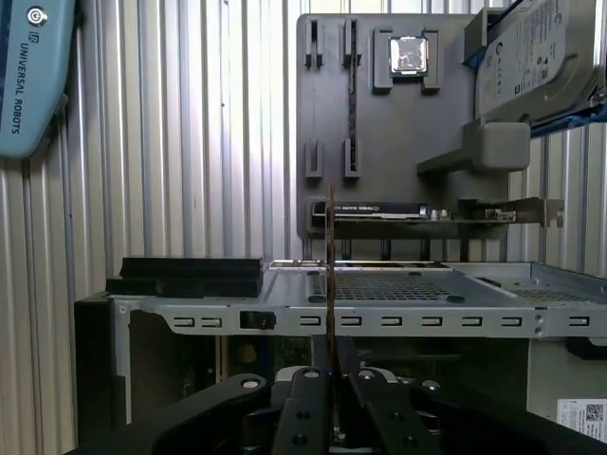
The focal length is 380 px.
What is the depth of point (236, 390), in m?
0.107
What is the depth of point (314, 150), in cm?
35.0
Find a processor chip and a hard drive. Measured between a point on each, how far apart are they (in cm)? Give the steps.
Processor chip: at (408, 49), depth ≈ 34.3 cm
Hard drive: at (541, 78), depth ≈ 26.3 cm
Offset in the image plane ≈ 9.3 cm
Depth offset = 34.3 - 26.3 = 8.0 cm
Distance = √(offset in the image plane² + depth offset²) = √(9.3² + 8.0²) = 12.3 cm
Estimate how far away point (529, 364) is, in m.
0.221
